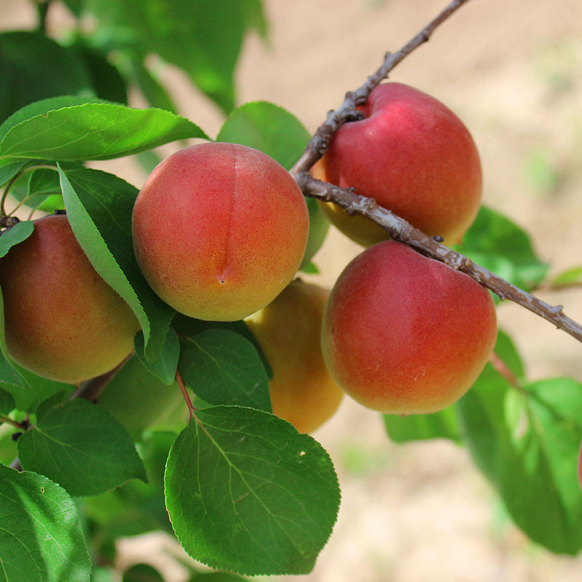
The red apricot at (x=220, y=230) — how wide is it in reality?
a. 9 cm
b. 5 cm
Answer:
b
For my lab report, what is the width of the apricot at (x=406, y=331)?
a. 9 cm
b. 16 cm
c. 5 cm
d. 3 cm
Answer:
c
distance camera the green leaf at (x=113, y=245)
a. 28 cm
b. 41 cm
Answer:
a
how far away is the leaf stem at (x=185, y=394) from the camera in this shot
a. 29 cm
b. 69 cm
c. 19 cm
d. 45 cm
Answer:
a
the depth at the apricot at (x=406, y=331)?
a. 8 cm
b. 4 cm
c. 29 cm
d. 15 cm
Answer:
c
